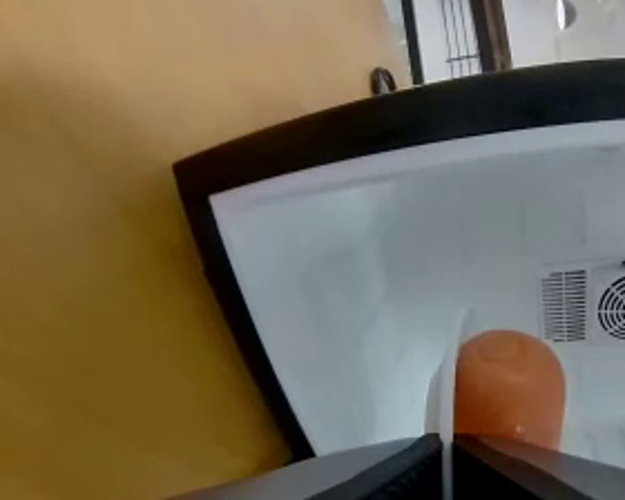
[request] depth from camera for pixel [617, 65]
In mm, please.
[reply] 73 millimeters
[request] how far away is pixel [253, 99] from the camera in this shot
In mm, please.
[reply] 277 millimeters
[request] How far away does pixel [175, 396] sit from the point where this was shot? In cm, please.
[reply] 19.4 centimeters
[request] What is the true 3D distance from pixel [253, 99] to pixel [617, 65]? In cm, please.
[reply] 25.7 centimeters
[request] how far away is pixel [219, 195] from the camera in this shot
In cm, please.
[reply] 17.3 centimeters
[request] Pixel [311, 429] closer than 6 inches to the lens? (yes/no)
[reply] no
